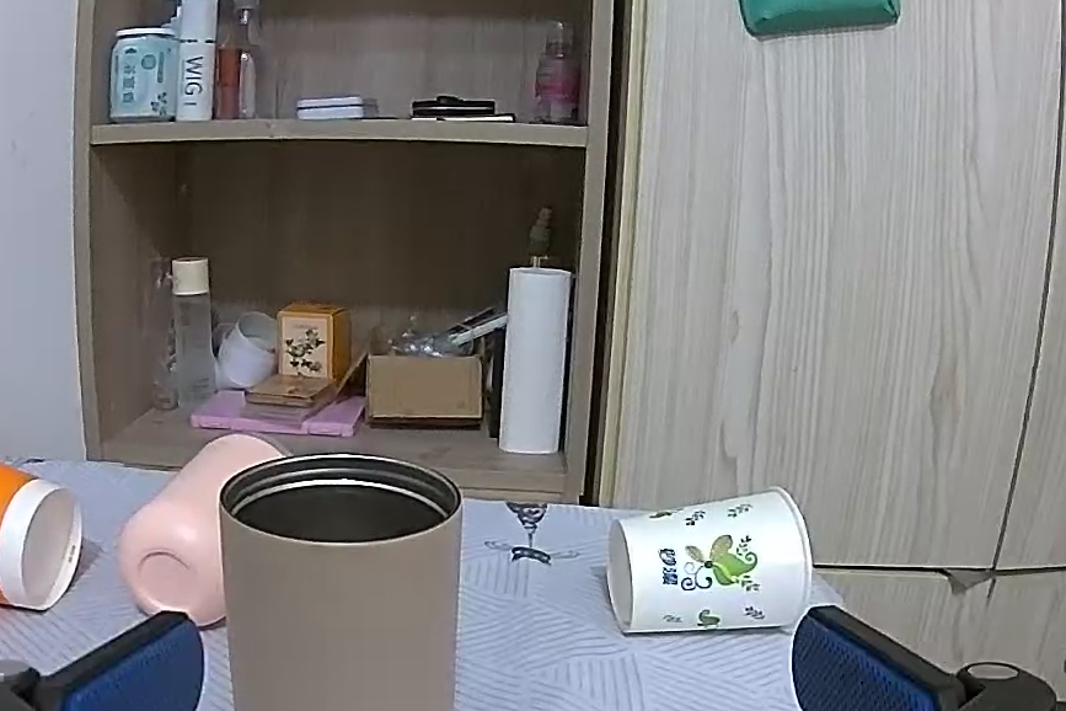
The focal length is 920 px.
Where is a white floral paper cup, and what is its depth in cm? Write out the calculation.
Location: (710, 564)
Opposite edges: (699, 504), (722, 633)
Apparent size = sqrt((722 - 699)^2 + (633 - 504)^2) = 131 px
Actual size: about 5.9 cm
Distance = focal length * actual size / apparent size = 920 * 5.9 / 131 = 41.4 cm
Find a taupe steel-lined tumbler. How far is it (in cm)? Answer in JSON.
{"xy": [343, 631], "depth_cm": 25.4}
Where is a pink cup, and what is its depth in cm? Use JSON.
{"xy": [181, 551], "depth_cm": 36.3}
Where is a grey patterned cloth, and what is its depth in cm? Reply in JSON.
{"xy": [580, 705], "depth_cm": 34.9}
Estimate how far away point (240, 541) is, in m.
0.254
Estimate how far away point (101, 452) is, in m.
0.845
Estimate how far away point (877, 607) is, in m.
0.793
